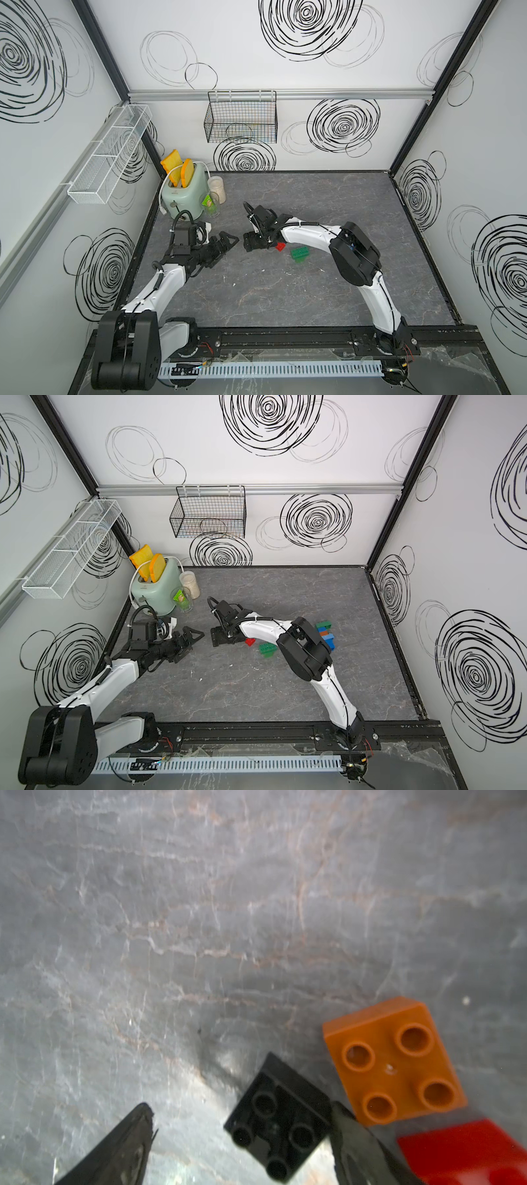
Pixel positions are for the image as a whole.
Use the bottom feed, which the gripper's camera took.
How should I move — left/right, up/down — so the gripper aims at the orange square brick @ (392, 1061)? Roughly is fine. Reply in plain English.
Go 2 in right and 1 in up.

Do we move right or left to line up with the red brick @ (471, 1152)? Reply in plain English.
Right, that's it.

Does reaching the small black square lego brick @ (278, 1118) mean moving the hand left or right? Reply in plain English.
Pretty sure it's right.

